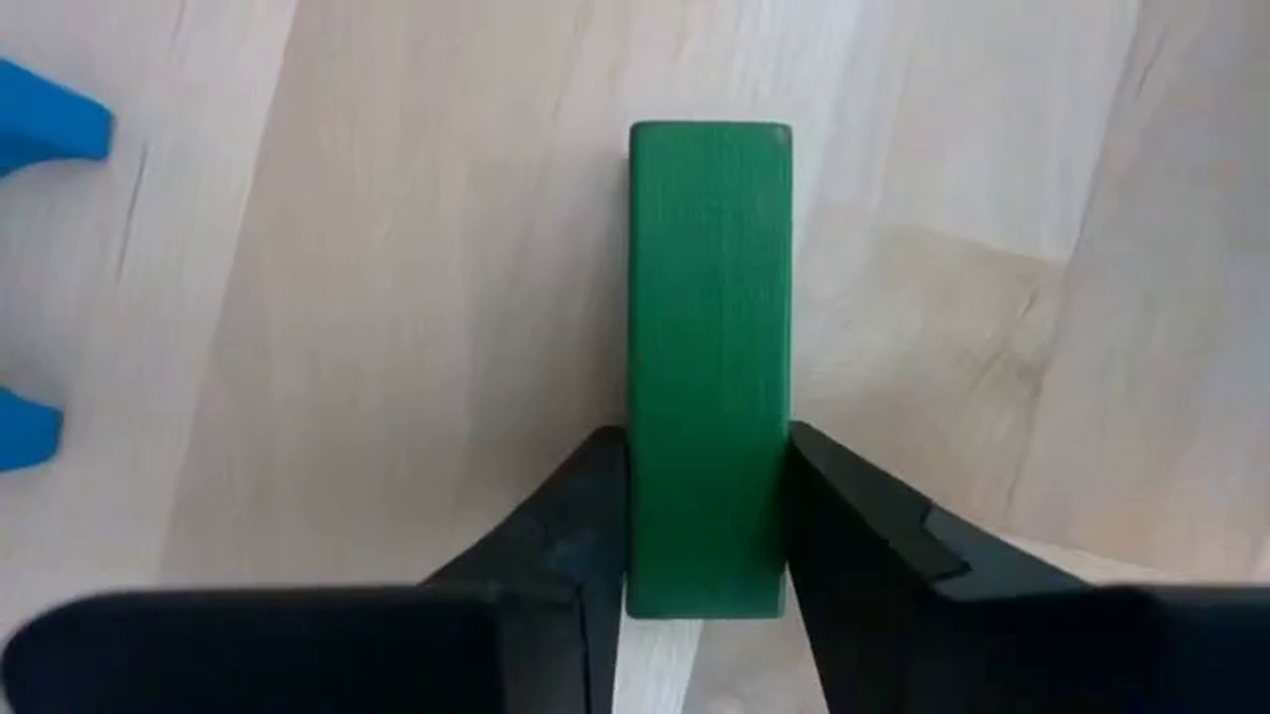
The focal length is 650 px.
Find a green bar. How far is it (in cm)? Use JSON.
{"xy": [709, 340], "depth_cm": 9.3}
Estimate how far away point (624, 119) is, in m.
0.107
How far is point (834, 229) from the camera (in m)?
0.109
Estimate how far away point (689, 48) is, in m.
0.107
